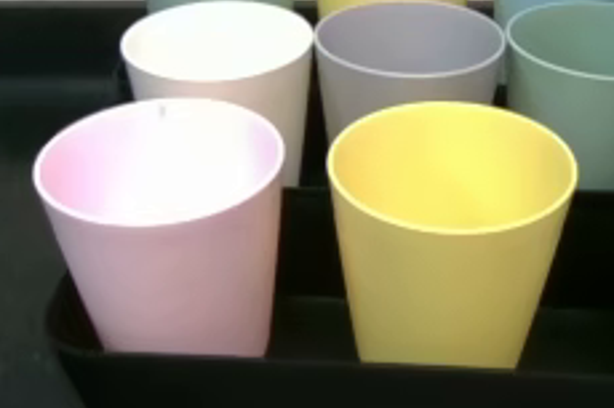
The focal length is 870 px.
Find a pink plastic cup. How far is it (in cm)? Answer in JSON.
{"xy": [156, 174], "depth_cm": 31.0}
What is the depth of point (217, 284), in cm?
27.1
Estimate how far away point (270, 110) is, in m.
0.343
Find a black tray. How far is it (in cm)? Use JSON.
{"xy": [564, 406], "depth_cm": 26.8}
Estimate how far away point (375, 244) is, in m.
0.258
